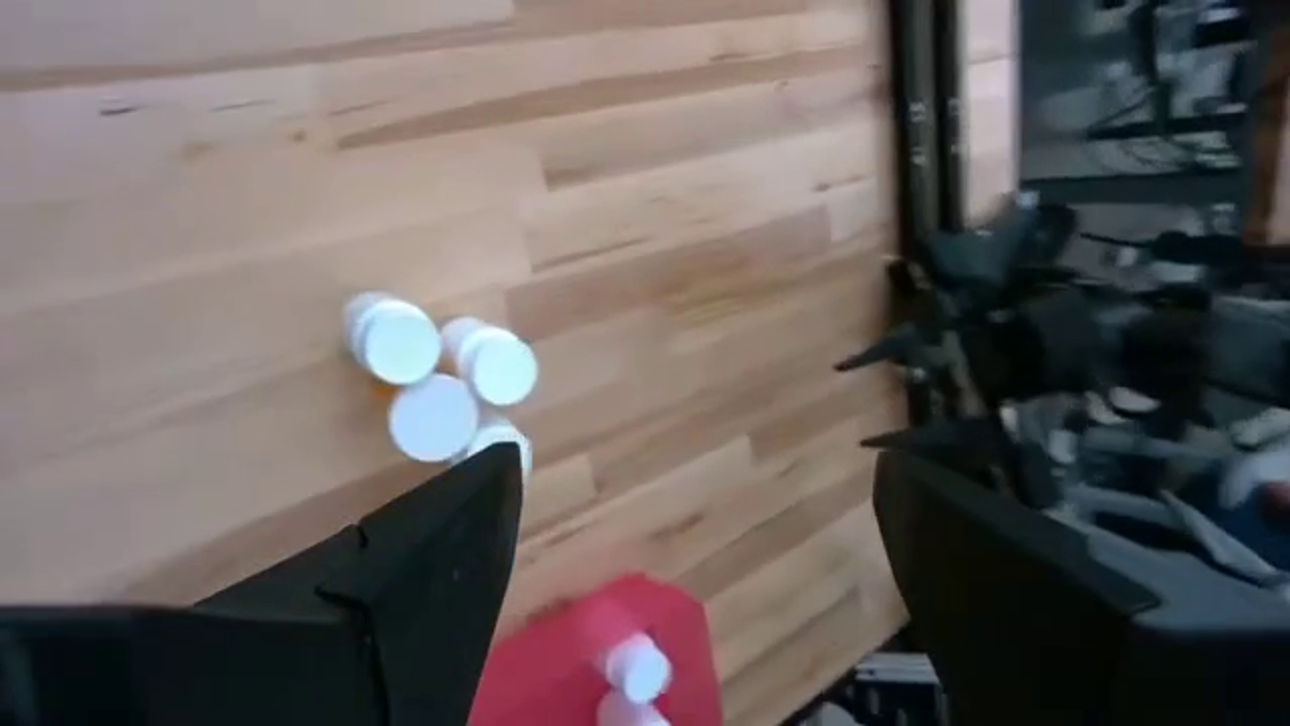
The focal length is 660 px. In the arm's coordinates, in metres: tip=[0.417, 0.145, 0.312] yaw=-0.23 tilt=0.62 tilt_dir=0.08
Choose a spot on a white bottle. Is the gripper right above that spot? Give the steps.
White bottle: at (494, 359)
Spot straight below the gripper: (383, 340)
Gap right in the image ≈ 0.054 m
Gap up in the image ≈ -0.014 m
Image right, in the arm's axes = (cos(yaw), sin(yaw)) = (cos(-0.23), sin(-0.23)) = (0.974, -0.228)
Image up, in the arm's axes = (-sin(yaw), cos(yaw)) = (0.228, 0.974)
Move = gap right * image right + gap up * image up = 0.054 * (0.974, -0.228) + (-0.014) * (0.228, 0.974) = (0.049, -0.026) m
New position = tip + move = (0.417, 0.145) + (0.049, -0.026) = (0.466, 0.119) m
Distance to move = sqrt(0.049^2 + (-0.026)^2) = 0.055 m
Lined up (within 0.02 m)? 0.055 >= 0.02, so no
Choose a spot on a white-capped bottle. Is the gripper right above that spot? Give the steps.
White-capped bottle: at (432, 410)
Spot straight below the gripper: (383, 340)
Gap right in the image ≈ 0.022 m
Gap up in the image ≈ -0.038 m
Image right, in the arm's axes = (cos(yaw), sin(yaw)) = (cos(-0.23), sin(-0.23)) = (0.974, -0.228)
Image up, in the arm's axes = (-sin(yaw), cos(yaw)) = (0.228, 0.974)
Move = gap right * image right + gap up * image up = 0.022 * (0.974, -0.228) + (-0.038) * (0.228, 0.974) = (0.013, -0.042) m
New position = tip + move = (0.417, 0.145) + (0.013, -0.042) = (0.430, 0.103) m
Distance to move = sqrt(0.013^2 + (-0.042)^2) = 0.044 m
Lined up (within 0.02 m)? 0.044 >= 0.02, so no
